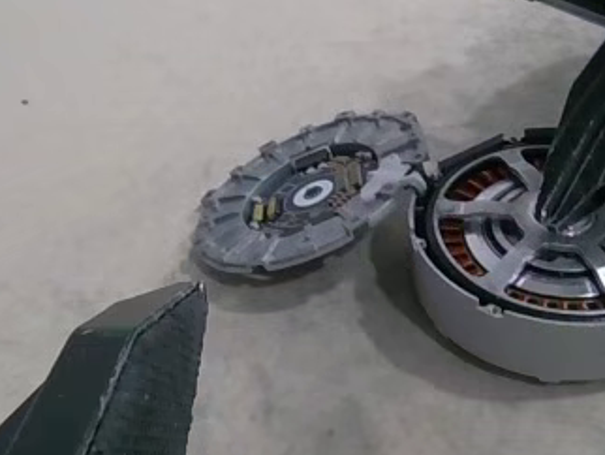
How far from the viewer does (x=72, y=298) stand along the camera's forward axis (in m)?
0.26

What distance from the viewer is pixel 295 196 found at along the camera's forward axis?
0.27m

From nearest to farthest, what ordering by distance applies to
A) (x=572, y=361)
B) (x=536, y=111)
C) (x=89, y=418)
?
(x=89, y=418)
(x=572, y=361)
(x=536, y=111)

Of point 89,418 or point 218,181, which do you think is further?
point 218,181

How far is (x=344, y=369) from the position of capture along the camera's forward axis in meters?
0.22

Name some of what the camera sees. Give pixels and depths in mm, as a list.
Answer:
- lid (297,190): 269 mm
- motor housing (496,328): 193 mm

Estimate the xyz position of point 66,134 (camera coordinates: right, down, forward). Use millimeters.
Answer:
(-103, -41, 336)

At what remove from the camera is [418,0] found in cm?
39.7

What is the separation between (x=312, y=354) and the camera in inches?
8.75

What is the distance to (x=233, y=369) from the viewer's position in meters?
0.22

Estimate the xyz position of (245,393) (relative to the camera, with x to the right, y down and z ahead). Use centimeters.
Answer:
(-1.6, 4.8, 21.4)

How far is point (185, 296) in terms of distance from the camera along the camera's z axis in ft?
0.33

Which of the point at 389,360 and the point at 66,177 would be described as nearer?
the point at 389,360

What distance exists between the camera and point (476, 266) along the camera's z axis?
0.678 ft

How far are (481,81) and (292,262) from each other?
0.14 meters

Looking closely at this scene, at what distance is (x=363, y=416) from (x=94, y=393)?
0.14m

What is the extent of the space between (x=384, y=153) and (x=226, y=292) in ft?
0.24

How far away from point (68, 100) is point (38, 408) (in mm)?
311
